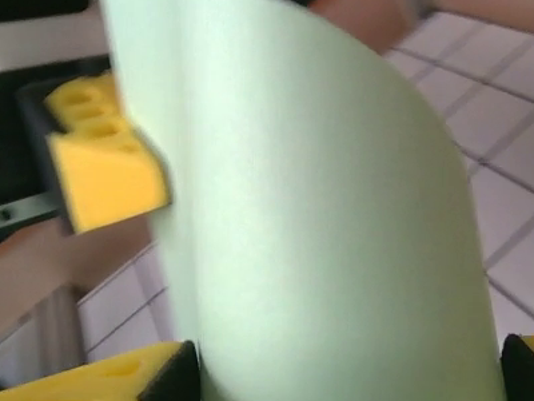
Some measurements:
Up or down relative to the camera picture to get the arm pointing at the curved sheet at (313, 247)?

Up.

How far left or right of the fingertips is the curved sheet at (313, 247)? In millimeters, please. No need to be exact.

Left by 6 mm.

